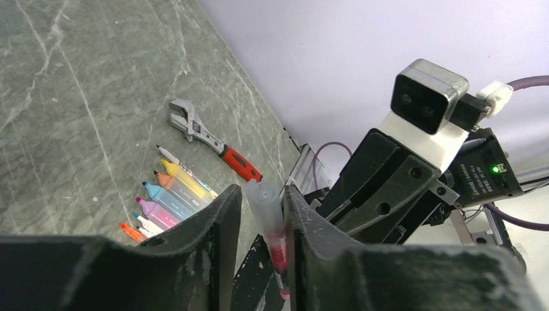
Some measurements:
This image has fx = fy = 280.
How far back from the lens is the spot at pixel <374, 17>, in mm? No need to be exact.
About 609 millimeters.
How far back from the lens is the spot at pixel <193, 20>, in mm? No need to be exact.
About 624 millimeters.
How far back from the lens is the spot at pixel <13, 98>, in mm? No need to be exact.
About 305 millimeters.
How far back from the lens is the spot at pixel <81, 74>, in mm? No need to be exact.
About 375 millimeters.
